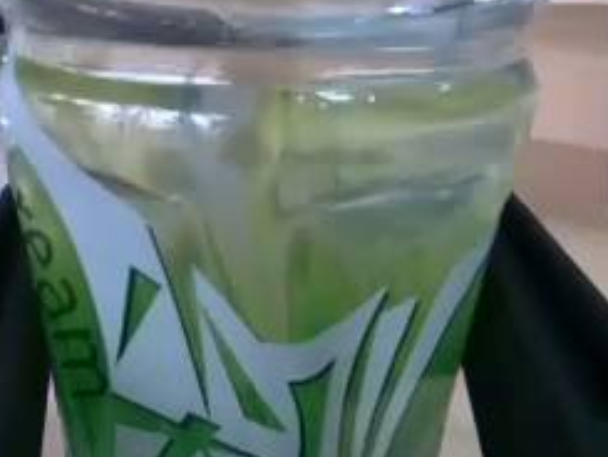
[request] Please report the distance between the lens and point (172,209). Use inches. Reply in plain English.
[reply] From the viewpoint of this photo, point (172,209) is 3.2 inches away.
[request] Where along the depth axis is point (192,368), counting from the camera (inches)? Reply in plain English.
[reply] In this image, the depth of point (192,368) is roughly 3.5 inches.
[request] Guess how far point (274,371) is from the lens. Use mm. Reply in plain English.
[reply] From the lens, point (274,371) is about 88 millimetres away.
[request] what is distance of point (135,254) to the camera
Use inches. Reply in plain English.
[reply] Point (135,254) appears at a camera distance of 3.3 inches.
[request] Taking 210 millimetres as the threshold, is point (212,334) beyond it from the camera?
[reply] No.
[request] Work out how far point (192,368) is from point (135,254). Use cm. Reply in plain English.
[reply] Point (192,368) and point (135,254) are 1.4 centimetres apart.
